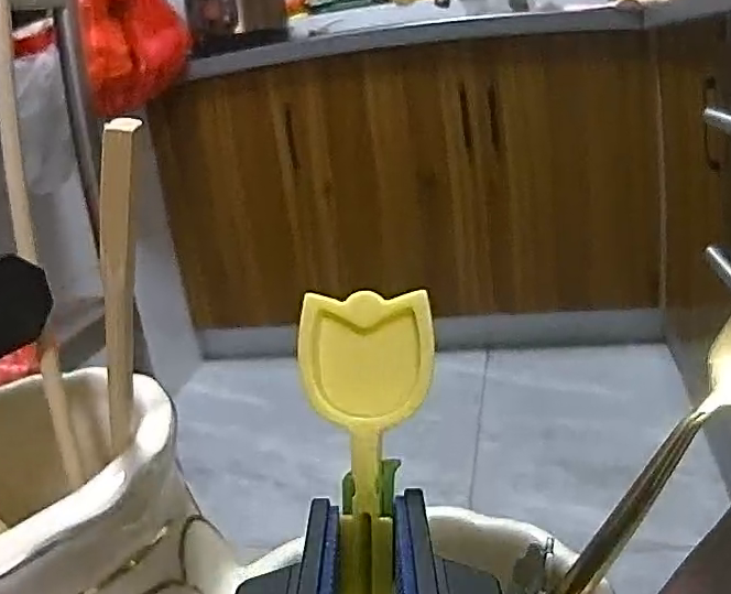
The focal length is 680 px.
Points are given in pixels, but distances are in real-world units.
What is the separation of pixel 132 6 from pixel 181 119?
1.141 ft

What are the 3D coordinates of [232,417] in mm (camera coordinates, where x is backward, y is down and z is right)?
(-1495, 268, -299)

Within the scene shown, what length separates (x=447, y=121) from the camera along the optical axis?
1462mm

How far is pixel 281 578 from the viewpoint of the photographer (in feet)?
0.317

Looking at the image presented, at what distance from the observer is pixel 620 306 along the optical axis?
4.996 feet

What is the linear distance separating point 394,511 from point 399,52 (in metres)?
1.438

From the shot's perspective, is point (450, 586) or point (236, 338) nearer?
point (450, 586)

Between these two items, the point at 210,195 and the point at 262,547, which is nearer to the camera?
the point at 262,547

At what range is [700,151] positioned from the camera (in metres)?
1.075

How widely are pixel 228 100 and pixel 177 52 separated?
180 mm

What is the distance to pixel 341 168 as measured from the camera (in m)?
1.546

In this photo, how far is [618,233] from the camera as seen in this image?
4.801 ft

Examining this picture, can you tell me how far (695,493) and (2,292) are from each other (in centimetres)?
113.4

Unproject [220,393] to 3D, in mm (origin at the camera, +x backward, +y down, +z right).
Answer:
(-1612, 232, -352)

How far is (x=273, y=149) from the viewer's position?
1.561 meters

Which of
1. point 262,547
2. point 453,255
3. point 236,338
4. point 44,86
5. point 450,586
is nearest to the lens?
point 450,586

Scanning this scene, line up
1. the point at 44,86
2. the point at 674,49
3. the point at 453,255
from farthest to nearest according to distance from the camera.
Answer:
the point at 453,255 > the point at 674,49 > the point at 44,86

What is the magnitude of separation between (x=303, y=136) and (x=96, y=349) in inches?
34.60

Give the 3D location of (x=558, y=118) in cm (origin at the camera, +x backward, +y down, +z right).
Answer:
(-140.6, -39.3, 41.7)

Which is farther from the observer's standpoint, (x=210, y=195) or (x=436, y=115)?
(x=210, y=195)

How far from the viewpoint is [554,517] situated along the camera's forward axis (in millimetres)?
1025

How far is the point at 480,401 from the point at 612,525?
4.365 ft

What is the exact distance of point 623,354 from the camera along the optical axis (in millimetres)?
1510
